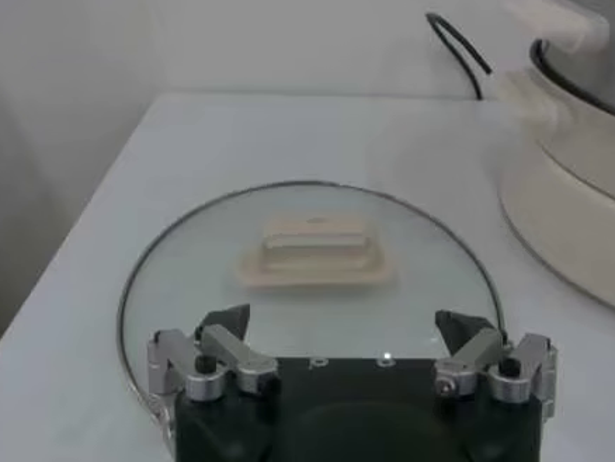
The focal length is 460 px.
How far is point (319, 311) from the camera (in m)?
0.328
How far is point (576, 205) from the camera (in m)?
0.335
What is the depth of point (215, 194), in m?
0.446
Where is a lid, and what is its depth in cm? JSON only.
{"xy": [325, 319], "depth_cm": 32.3}
